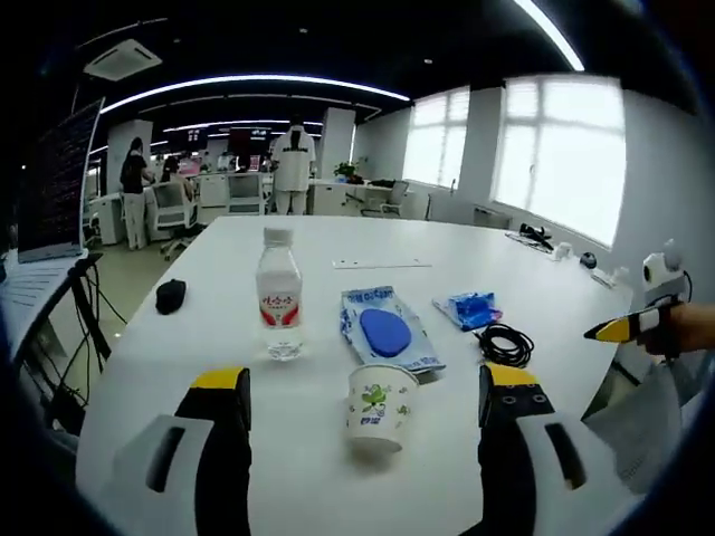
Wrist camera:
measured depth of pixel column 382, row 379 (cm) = 21.1
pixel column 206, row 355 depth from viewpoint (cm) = 26.0
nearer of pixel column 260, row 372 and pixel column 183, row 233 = pixel column 260, row 372
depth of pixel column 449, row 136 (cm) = 350.4
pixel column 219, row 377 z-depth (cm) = 8.4
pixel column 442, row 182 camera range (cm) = 381.9
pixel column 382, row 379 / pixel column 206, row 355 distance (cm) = 24.7
